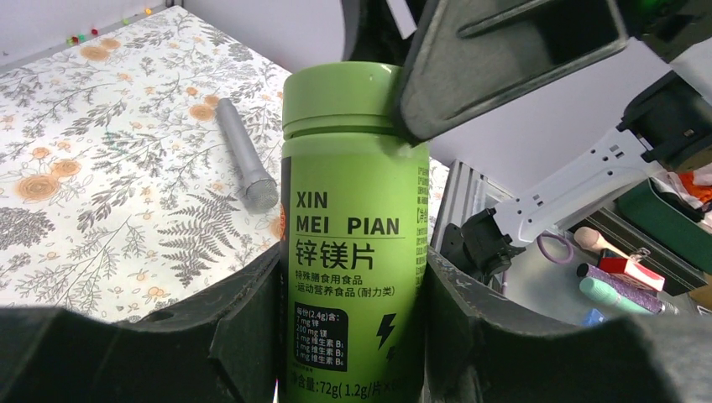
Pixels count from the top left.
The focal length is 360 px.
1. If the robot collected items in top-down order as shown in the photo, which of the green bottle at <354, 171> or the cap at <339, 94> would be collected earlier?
the cap
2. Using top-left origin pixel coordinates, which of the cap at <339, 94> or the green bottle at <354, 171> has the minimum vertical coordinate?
the cap
